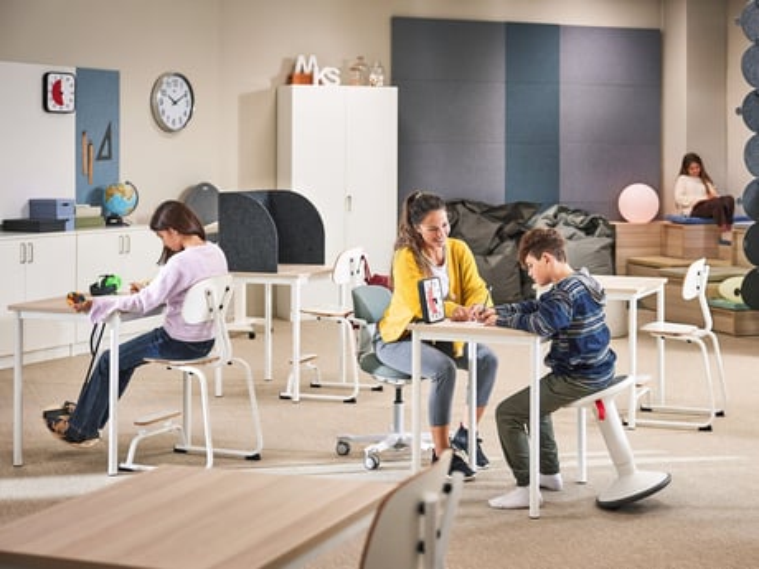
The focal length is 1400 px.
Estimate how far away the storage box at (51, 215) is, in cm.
959.4
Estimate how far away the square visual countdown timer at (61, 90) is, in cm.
983.6
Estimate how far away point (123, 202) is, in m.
10.383
